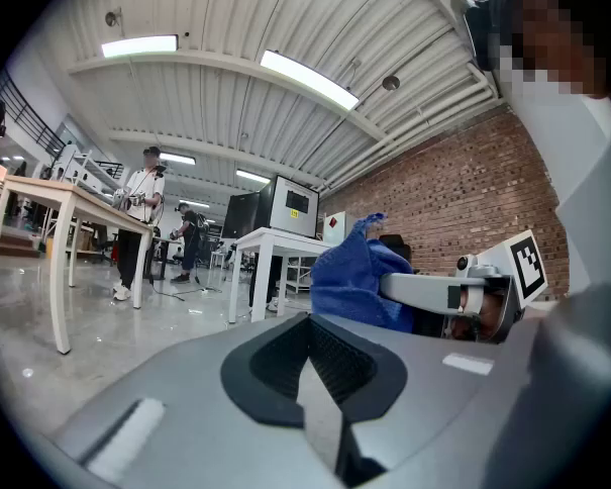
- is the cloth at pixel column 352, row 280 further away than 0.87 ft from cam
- no
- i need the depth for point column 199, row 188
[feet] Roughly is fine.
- about 14 ft
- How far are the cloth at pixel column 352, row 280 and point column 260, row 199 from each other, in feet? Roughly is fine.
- about 4 ft
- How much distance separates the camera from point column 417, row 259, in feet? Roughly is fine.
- about 6 ft
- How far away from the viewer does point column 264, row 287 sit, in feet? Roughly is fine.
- about 2 ft
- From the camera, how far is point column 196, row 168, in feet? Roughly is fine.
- about 11 ft
